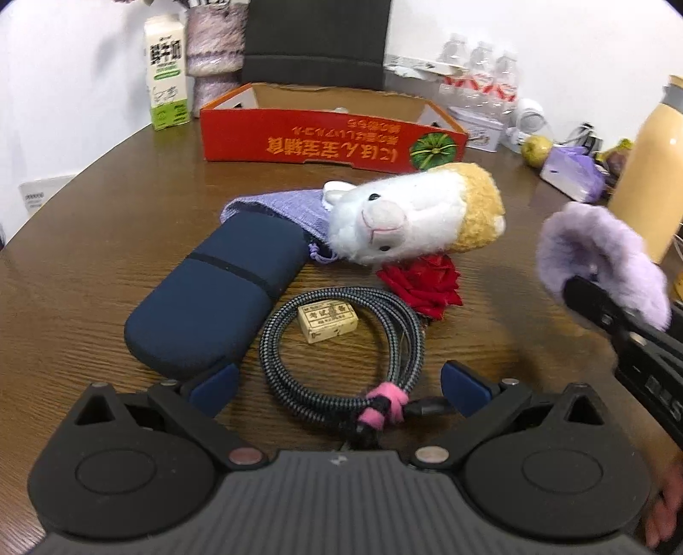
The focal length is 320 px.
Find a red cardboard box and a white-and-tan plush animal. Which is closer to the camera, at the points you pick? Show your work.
Red cardboard box: at (259, 122), depth ≈ 32.7 cm
White-and-tan plush animal: at (444, 208), depth ≈ 16.8 cm
Compare the depths: 16.8 < 32.7
Closer to the camera: white-and-tan plush animal
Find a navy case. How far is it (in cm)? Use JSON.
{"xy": [195, 326], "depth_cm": 15.3}
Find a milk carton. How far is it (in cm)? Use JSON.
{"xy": [167, 87], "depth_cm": 44.1}
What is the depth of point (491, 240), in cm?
18.7
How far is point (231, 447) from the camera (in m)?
0.062
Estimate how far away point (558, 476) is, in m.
0.043
